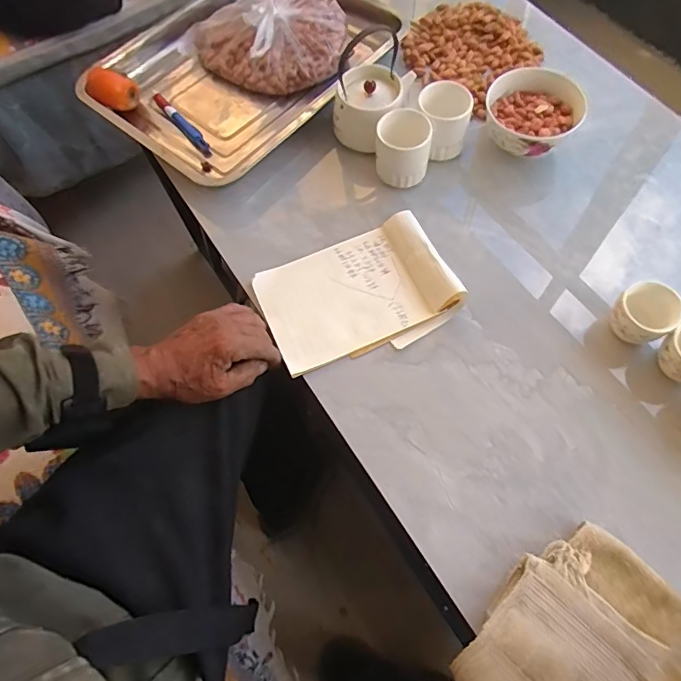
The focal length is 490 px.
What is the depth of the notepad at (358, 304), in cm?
53.4
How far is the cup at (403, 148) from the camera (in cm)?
57.4
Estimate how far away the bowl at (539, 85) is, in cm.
60.5
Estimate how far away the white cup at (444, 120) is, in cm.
59.8
